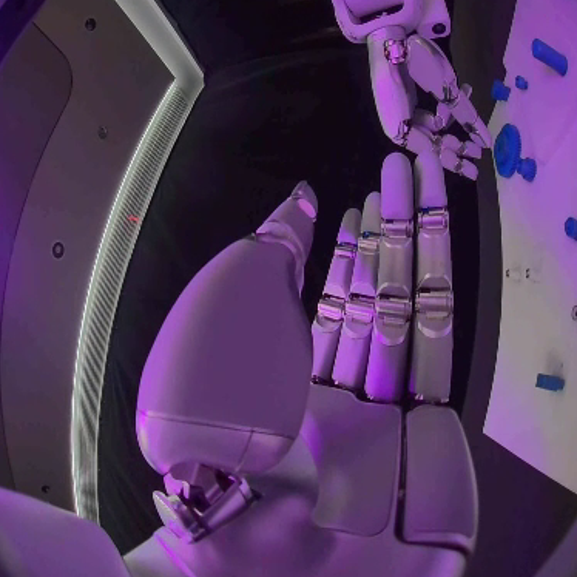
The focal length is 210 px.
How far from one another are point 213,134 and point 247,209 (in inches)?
20.12

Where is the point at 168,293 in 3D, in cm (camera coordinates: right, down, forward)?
(-53.8, 2.8, 85.8)

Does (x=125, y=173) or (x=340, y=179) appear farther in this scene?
(x=125, y=173)

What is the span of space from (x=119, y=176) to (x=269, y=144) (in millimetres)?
931

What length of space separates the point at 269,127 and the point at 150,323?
2.991ft

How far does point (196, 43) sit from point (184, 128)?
484 millimetres

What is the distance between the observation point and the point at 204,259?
797mm

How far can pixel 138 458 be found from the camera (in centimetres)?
81.2

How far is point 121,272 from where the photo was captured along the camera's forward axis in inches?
41.12

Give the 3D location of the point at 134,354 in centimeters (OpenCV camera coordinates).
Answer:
(-79.5, 29.0, 90.9)

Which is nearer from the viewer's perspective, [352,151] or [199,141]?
[352,151]

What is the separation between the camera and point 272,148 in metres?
0.758

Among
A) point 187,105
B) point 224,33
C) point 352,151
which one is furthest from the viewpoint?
point 187,105

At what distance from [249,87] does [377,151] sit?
2.609 ft

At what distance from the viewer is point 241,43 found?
87.8 cm

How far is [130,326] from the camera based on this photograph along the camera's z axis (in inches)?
37.96

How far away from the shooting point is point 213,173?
87.6cm

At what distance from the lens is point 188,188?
0.937 metres

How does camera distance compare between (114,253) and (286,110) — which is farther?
(114,253)

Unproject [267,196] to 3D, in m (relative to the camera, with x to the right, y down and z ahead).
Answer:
(-0.077, -0.265, 0.727)

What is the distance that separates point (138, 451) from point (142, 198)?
1.158 meters

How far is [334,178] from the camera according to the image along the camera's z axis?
0.632m

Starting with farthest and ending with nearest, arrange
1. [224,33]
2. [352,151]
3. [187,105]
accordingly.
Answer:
1. [187,105]
2. [224,33]
3. [352,151]
